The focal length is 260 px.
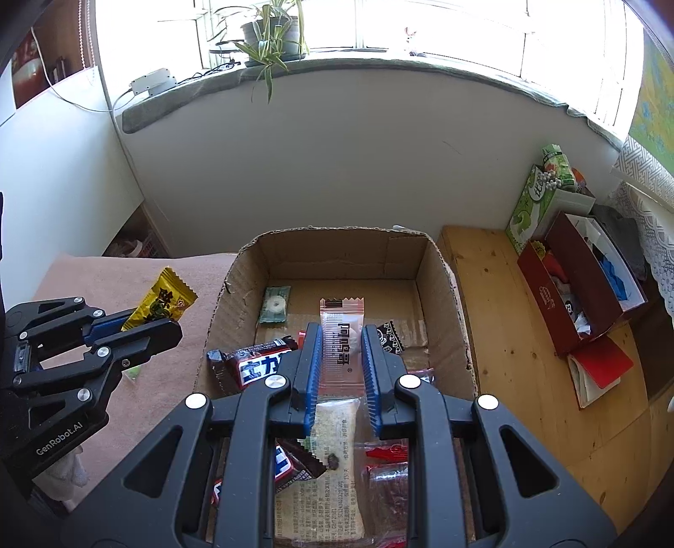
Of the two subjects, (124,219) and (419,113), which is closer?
(419,113)

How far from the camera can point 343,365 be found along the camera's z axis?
0.122m

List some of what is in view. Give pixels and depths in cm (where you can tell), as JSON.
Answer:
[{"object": "clear pink-edged snack packet", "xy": [341, 337]}, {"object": "red box", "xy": [581, 295]}, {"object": "green carton", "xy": [535, 202], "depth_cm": 51.8}, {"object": "brown chocolate bar", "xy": [257, 365], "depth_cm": 16.0}, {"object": "green sweet", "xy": [276, 304], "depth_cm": 23.7}, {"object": "wooden bench", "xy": [506, 316], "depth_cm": 49.8}]

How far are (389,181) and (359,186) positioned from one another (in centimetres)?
7.5

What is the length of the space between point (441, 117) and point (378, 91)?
151 millimetres

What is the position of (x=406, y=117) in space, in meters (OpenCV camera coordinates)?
(0.147, -0.321, 0.486)

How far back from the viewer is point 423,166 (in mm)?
575

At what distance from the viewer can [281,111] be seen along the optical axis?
1.601ft

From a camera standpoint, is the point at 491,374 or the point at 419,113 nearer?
the point at 491,374

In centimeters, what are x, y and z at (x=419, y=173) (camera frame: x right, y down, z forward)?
(19.8, -22.7, 58.8)

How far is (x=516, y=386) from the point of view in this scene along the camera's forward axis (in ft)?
1.278

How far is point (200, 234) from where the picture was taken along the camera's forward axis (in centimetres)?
78.1

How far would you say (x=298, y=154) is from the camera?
56.9cm

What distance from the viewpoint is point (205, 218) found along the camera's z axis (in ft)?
2.388

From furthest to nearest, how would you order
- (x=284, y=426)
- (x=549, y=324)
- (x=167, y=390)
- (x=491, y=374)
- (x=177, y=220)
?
(x=177, y=220) → (x=549, y=324) → (x=491, y=374) → (x=167, y=390) → (x=284, y=426)

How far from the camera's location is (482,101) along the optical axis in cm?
42.4

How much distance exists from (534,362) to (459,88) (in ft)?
2.000

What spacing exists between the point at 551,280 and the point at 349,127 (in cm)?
58.3
